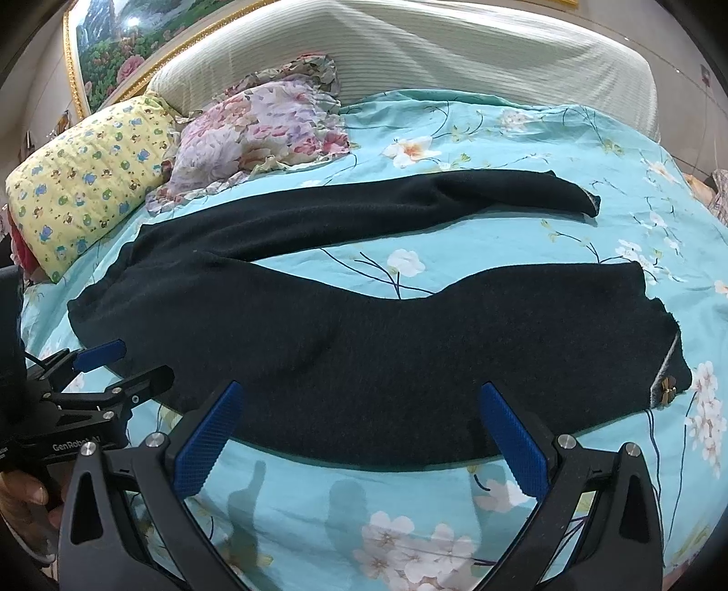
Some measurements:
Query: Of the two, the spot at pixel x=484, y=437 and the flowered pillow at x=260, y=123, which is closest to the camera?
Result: The spot at pixel x=484, y=437
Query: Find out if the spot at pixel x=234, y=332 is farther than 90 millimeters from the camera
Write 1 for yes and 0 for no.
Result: 1
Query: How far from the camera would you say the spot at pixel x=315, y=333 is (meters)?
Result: 0.181 meters
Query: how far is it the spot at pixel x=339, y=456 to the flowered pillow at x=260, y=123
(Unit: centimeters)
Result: 55.8 centimeters
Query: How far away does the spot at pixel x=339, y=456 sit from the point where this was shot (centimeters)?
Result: 12.2 centimeters
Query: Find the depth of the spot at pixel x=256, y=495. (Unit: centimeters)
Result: 11.0 centimeters
